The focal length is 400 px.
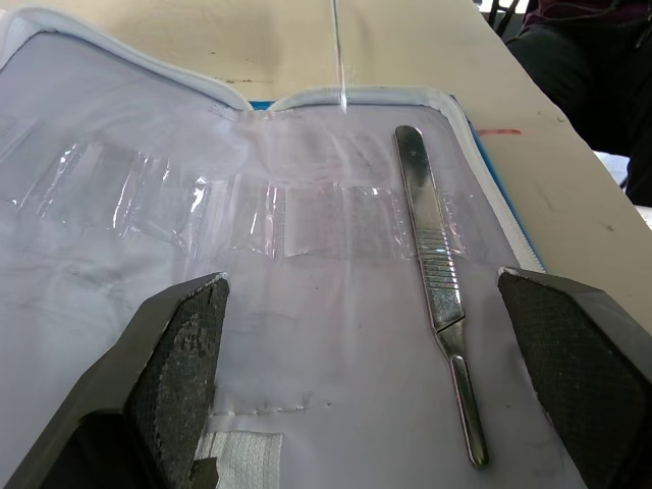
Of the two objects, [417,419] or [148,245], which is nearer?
[417,419]

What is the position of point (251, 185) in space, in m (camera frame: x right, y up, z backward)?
(-0.023, 0.017, -0.123)

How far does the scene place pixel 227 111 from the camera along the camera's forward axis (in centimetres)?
14.7

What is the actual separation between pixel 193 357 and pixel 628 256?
12.1cm

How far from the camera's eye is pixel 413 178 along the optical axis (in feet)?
0.42

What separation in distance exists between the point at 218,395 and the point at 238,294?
2.5 centimetres

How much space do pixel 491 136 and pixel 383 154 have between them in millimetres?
48

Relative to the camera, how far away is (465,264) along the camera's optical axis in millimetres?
109

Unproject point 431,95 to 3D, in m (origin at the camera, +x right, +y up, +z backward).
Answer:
(0.044, 0.061, -0.165)

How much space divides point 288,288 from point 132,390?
51 millimetres

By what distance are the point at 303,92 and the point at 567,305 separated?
0.393 ft

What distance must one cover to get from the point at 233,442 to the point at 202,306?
0.091 feet

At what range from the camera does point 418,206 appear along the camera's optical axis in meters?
0.12

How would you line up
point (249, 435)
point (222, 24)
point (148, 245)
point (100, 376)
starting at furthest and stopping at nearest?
point (222, 24) → point (148, 245) → point (249, 435) → point (100, 376)

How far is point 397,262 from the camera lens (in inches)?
4.28

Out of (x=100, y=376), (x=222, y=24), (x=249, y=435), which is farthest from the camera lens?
(x=222, y=24)

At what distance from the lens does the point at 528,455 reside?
3.03 inches

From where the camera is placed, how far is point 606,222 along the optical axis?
0.12m

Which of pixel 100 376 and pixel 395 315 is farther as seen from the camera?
pixel 395 315

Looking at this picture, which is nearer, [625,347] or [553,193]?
[625,347]

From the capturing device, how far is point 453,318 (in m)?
0.10

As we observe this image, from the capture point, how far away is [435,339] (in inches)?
3.71

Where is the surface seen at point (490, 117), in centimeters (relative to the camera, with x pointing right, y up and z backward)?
(6.7, 5.1, -16.3)
